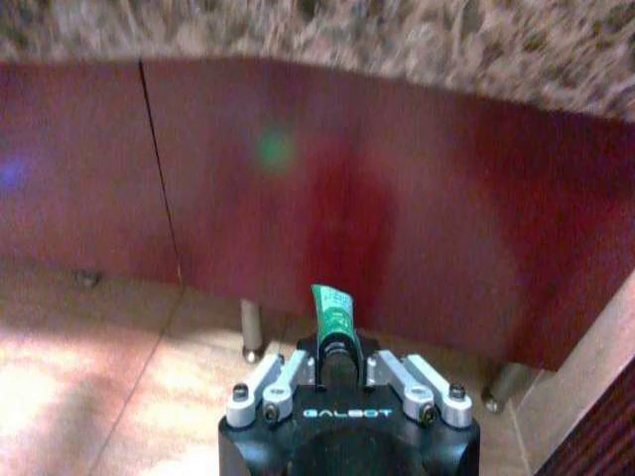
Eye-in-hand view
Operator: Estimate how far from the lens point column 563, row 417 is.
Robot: 61.4cm
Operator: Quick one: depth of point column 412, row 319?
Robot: 62.7cm
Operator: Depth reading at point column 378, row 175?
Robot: 49.2cm
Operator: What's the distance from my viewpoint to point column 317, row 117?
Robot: 46.1cm
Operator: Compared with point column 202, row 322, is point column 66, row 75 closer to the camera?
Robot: yes
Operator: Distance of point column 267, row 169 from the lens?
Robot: 51.4cm
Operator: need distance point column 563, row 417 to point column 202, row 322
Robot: 86.0cm
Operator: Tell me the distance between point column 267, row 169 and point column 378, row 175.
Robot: 17.5cm
